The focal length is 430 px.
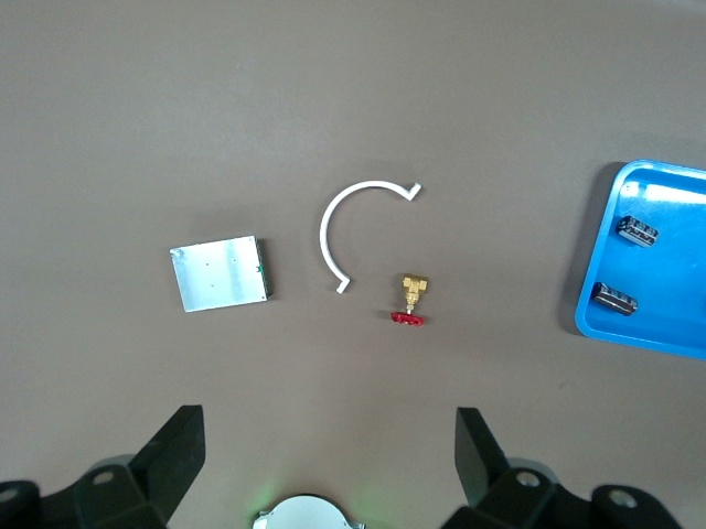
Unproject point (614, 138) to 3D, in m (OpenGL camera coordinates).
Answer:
(0.373, 0.189, -0.611)

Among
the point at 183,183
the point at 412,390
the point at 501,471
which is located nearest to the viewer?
the point at 501,471

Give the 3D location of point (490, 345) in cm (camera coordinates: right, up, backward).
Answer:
(21.1, -12.1, -67.4)

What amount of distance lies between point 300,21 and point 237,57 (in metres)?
0.104

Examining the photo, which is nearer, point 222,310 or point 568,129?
point 568,129

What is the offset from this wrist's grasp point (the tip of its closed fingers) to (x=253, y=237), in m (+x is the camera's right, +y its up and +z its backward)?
(-0.140, 0.109, -0.459)

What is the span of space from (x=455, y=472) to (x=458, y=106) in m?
0.586

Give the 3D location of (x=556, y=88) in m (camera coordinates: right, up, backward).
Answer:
(0.284, 0.257, -0.602)

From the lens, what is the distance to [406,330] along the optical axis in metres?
0.675

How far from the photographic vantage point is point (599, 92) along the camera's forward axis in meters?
0.601

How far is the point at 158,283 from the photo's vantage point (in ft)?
2.225

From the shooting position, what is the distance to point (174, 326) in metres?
0.690

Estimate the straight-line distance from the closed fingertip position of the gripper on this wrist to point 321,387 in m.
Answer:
0.552

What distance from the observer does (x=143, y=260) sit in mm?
672

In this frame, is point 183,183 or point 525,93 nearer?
point 525,93

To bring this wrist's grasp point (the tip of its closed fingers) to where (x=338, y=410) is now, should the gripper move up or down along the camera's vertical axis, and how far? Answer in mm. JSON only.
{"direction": "down", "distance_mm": 171}

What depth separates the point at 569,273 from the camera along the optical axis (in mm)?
649

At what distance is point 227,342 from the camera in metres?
0.691

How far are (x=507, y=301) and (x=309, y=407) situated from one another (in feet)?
1.188

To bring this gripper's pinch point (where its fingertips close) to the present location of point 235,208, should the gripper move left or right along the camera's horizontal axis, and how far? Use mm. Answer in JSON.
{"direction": "left", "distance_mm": 174}

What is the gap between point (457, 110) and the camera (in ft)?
2.012

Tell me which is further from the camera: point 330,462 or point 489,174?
point 330,462

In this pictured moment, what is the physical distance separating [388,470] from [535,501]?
0.688 metres

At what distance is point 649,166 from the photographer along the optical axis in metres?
0.585

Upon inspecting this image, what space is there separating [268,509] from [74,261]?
530mm

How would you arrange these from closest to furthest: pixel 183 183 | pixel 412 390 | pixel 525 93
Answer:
pixel 525 93, pixel 183 183, pixel 412 390

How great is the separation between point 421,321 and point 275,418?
0.980ft
